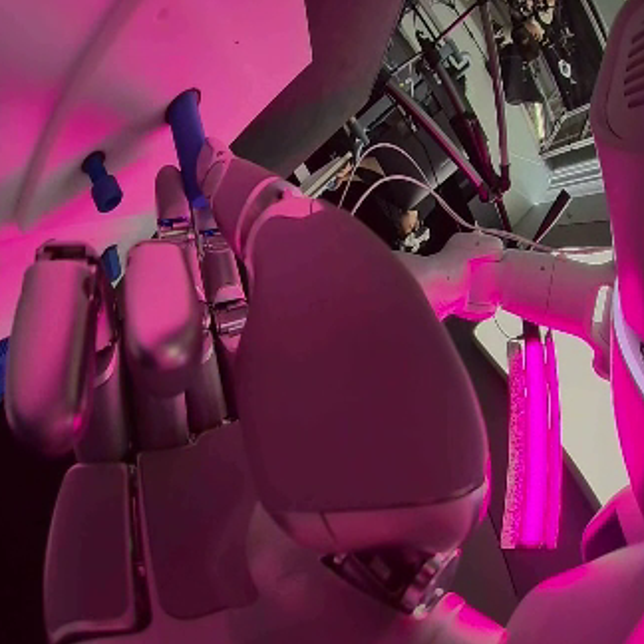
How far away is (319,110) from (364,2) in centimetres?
17.2

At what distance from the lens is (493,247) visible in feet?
1.361

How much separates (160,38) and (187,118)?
34 mm

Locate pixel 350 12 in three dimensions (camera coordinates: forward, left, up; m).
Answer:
(0.150, -0.032, 0.187)

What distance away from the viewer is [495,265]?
407mm

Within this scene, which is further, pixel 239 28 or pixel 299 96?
pixel 299 96

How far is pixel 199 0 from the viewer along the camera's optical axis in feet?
0.198

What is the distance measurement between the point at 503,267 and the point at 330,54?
0.383m

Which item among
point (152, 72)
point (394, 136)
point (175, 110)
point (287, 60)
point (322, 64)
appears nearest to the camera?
point (152, 72)

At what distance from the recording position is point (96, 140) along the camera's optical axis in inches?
2.78

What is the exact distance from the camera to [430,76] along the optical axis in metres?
0.592

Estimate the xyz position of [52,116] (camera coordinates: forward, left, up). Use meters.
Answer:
(0.047, 0.088, 0.051)

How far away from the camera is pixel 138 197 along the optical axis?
0.445ft

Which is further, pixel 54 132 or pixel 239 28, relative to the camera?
pixel 239 28

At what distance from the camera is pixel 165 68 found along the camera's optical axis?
74mm

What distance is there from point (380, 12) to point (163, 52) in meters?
0.223

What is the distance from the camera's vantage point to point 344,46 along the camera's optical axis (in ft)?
0.648

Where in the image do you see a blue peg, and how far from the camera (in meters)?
[183, 126], 0.093 meters
